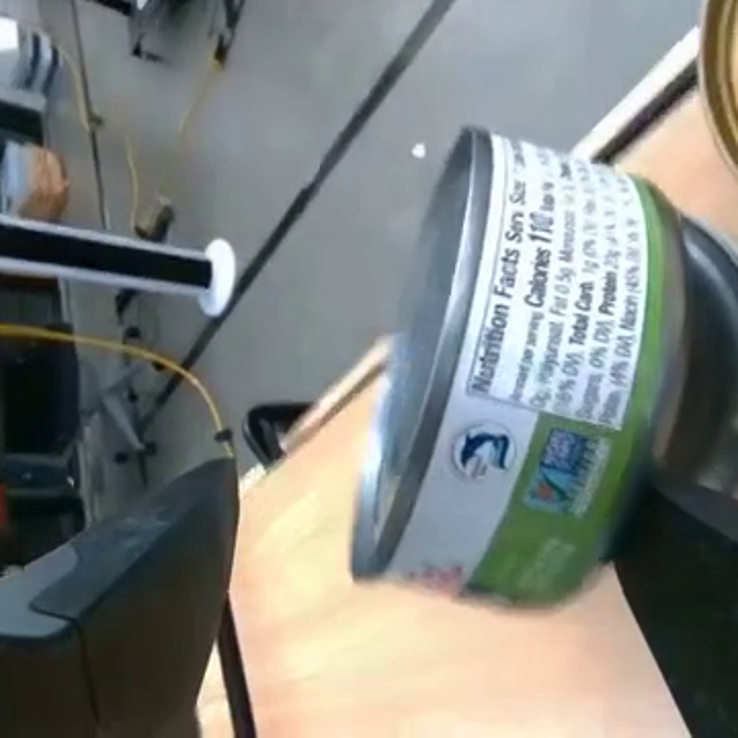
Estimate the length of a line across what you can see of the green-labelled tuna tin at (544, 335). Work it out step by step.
Real size ≈ 6.9 cm
Edge pixels: (482, 597), (586, 163)
Apparent size = √((586 − 482)² + (597 − 163)²) = 446 px
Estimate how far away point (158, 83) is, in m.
3.201
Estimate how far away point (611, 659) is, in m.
0.184
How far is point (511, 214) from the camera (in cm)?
9.3
